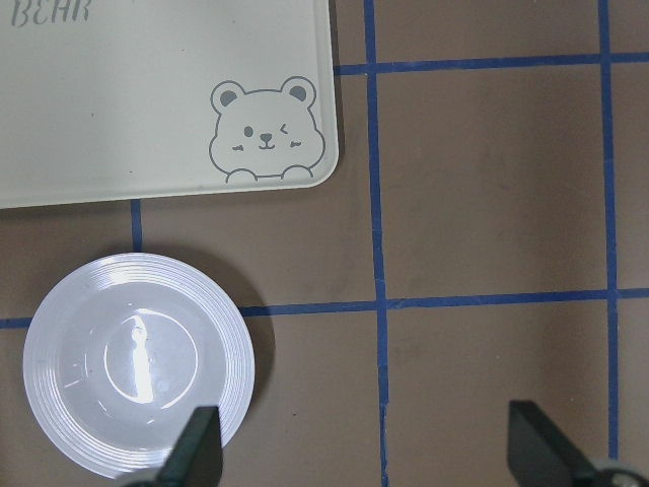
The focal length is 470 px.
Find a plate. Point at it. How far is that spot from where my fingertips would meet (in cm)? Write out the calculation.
Where the fingertips would meet: at (362, 416), depth ≈ 16.0 cm
Plate: at (136, 342), depth ≈ 47.5 cm
Ahead = object depth - fingertip depth = 47.5 - 16.0 = 31.5 cm
Right of the fingertips ≈ -20.8 cm
Down from the fingertips ≈ 4.4 cm
Total distance = sqrt(ahead^2 + right^2 + down^2) = sqrt(31.5^2 + (-20.8)^2 + 4.4^2) = 38.0 cm
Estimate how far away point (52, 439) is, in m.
0.455
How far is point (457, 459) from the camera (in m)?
0.486
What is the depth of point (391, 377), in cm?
48.3
